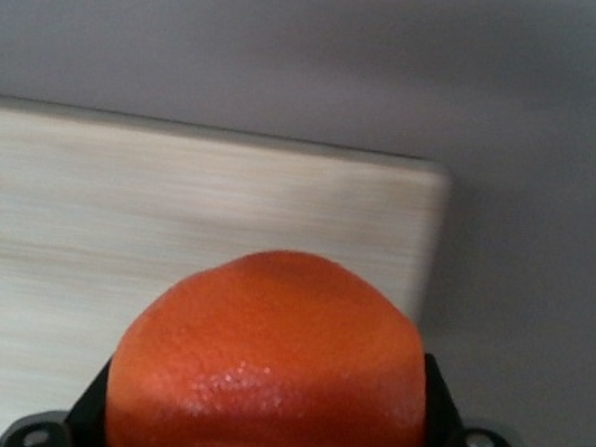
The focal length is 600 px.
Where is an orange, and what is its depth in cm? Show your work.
Location: (267, 384)
Endpoints: (107, 393), (424, 393)
Size in pixels = 424 − 107 = 317 px
Actual size ≈ 6.4 cm
Depth = focal length × actual size ÷ size in pixels = 600 × 6.4 ÷ 317 = 12.1 cm
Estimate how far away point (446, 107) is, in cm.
24.0
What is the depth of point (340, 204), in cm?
24.1
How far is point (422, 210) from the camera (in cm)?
24.1
